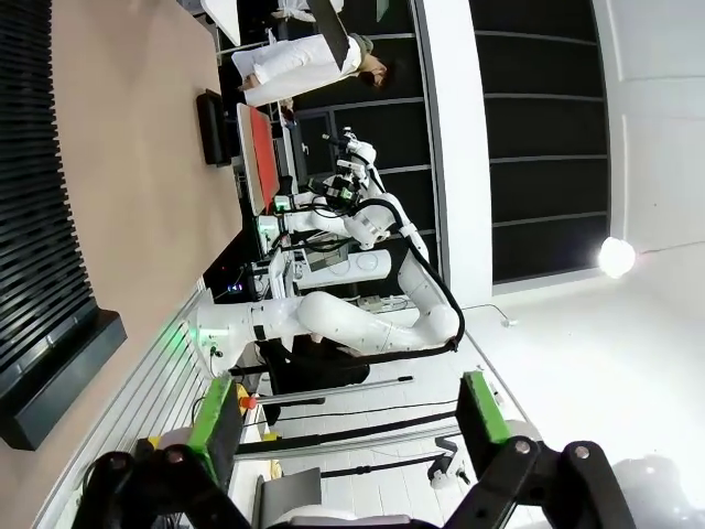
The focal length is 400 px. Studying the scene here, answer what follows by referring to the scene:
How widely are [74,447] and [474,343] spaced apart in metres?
4.652

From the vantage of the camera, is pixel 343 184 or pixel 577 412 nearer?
pixel 343 184

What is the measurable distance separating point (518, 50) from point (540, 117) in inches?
39.34

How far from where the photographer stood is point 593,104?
15.944 ft

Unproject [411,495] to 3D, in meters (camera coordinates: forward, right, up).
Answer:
(2.772, 0.466, -1.764)

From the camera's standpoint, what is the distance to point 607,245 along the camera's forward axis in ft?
9.535

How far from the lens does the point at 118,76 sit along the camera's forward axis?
442 millimetres

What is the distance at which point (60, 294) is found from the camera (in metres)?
0.280

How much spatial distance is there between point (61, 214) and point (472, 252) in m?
5.330

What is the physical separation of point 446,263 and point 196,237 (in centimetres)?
493.0

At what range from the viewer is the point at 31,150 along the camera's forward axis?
9.77 inches

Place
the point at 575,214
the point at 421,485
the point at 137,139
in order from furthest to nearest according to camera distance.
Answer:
the point at 575,214, the point at 421,485, the point at 137,139

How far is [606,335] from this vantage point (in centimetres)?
417.4

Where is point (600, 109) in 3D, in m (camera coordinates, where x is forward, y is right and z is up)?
(4.891, 3.777, 2.440)

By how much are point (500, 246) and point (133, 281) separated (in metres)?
5.634

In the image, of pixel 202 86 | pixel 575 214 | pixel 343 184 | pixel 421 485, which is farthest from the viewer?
pixel 575 214

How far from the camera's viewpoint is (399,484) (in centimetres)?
289.3

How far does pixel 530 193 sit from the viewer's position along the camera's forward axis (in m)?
5.283

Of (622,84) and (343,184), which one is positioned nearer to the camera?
(343,184)

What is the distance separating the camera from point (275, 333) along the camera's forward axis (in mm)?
1066

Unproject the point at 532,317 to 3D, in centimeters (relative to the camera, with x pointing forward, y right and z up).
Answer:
(489.2, 238.6, -62.7)

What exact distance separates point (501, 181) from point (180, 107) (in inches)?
204.09
